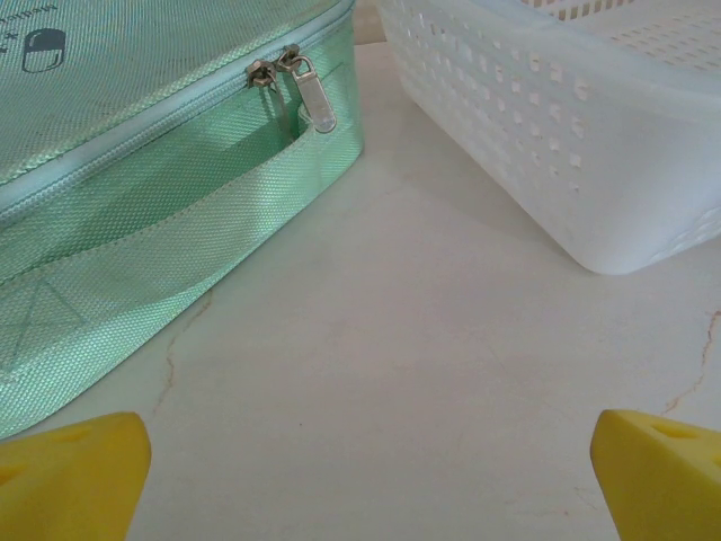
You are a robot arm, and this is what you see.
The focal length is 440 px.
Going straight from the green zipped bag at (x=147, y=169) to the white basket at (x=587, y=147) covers 0.136 m.
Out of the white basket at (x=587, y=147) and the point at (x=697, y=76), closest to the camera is the point at (x=697, y=76).
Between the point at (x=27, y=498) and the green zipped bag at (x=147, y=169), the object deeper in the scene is the green zipped bag at (x=147, y=169).
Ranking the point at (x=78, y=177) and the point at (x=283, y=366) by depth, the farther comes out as the point at (x=283, y=366).
